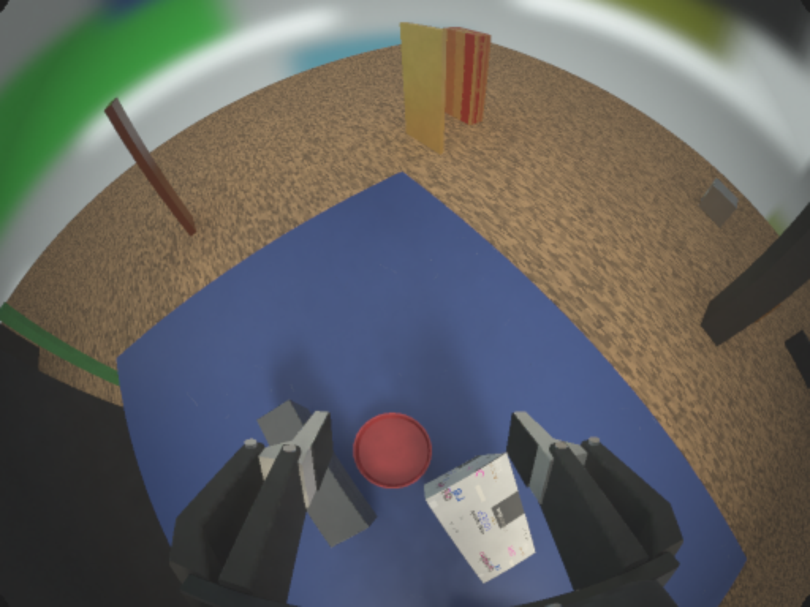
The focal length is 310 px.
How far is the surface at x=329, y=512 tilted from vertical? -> Roughly 90 deg
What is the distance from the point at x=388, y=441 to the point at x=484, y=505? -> Roughly 0.14 meters
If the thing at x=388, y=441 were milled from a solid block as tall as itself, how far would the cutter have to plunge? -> Roughly 0.01 meters
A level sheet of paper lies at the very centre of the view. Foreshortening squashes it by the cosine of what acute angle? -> Roughly 29 deg
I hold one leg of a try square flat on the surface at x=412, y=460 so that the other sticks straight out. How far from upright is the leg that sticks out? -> Roughly 0 deg
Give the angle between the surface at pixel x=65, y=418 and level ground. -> Roughly 90 deg
